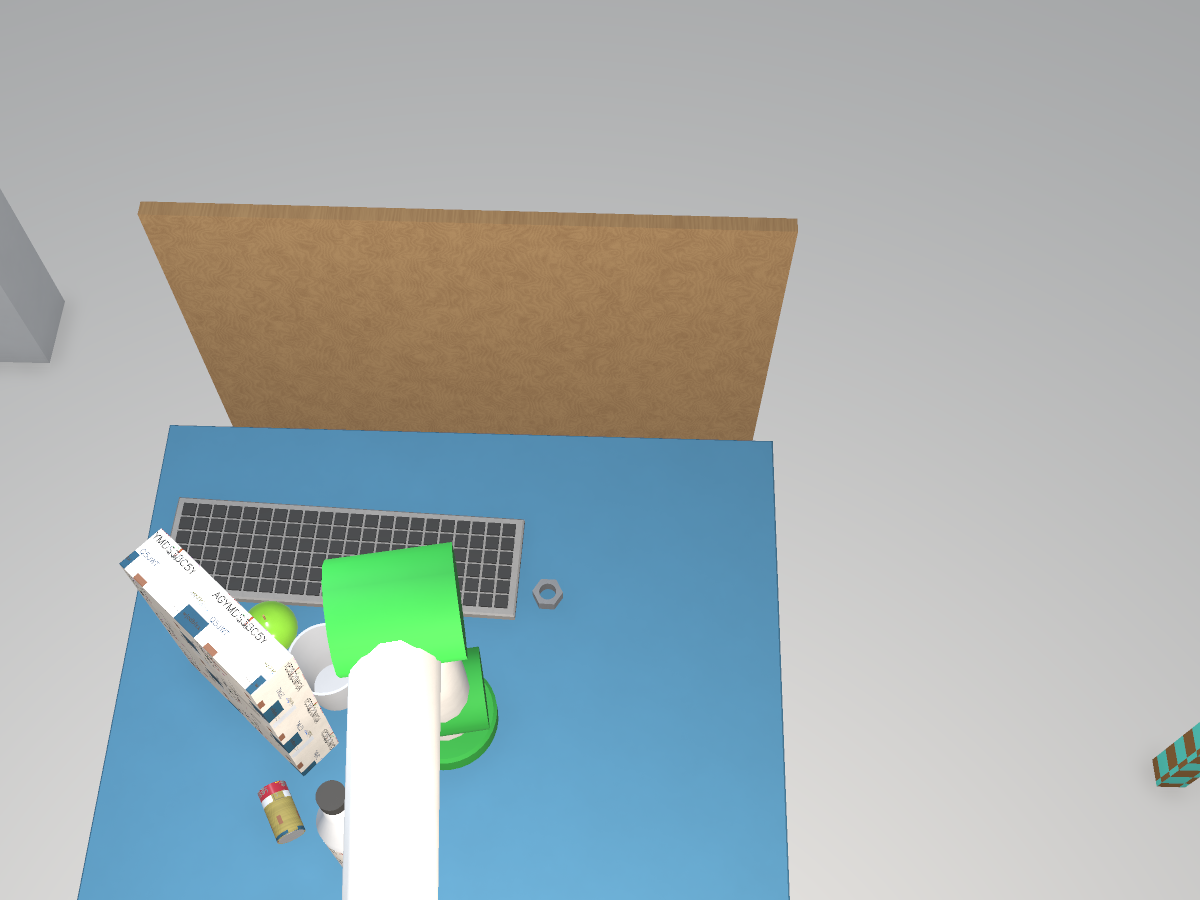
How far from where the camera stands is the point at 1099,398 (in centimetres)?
269.8

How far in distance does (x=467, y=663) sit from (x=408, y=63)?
1.91m

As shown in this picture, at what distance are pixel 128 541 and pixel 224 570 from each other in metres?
0.91

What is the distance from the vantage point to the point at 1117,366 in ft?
8.96

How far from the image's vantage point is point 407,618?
1.05 metres

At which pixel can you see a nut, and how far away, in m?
[544,586], 1.713 m

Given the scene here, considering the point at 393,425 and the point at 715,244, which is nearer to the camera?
the point at 715,244

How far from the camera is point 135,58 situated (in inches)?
121.48

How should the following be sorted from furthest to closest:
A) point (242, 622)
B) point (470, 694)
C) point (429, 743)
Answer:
point (470, 694) → point (242, 622) → point (429, 743)

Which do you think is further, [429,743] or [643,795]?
[643,795]

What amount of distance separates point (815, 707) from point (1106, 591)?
1.889 feet

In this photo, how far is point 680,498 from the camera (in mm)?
1783

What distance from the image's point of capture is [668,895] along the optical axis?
1.55 meters

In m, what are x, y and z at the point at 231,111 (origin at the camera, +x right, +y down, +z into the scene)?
(-0.789, -0.725, 3.016)

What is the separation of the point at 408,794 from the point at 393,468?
0.81m

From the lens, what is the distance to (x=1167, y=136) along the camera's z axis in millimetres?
3008

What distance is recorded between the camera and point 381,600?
1.05m

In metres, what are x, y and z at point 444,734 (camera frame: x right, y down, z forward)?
(-0.170, 0.311, 1.541)

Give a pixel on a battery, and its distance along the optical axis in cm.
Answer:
[281, 812], 155.8 cm
